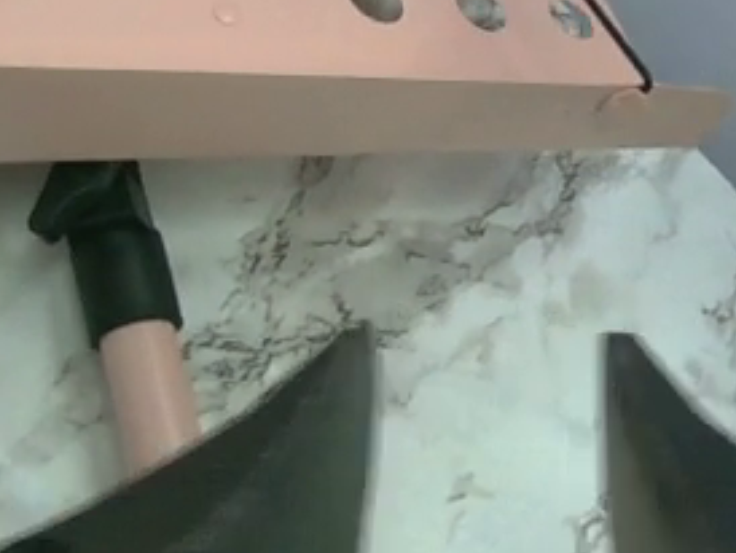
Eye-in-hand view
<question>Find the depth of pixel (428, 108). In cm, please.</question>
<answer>roughly 28.2 cm</answer>
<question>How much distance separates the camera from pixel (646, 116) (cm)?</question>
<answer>roughly 33.2 cm</answer>
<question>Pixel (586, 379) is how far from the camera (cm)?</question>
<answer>roughly 39.9 cm</answer>
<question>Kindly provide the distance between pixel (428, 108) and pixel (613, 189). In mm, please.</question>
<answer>roughly 199 mm</answer>
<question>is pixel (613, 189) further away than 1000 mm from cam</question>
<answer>no</answer>
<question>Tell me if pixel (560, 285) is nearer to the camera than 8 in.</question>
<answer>no</answer>
